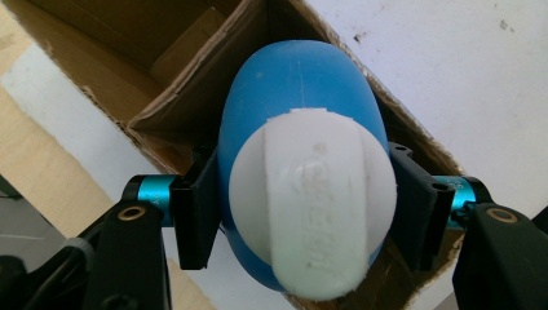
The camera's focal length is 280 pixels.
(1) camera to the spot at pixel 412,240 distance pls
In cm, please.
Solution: 8.2
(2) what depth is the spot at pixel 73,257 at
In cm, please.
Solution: 6.3
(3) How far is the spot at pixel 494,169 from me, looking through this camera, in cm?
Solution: 28.3
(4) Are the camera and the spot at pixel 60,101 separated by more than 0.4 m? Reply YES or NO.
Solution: NO
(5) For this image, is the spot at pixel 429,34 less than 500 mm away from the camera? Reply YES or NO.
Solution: YES
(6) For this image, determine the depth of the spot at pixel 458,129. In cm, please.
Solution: 28.3
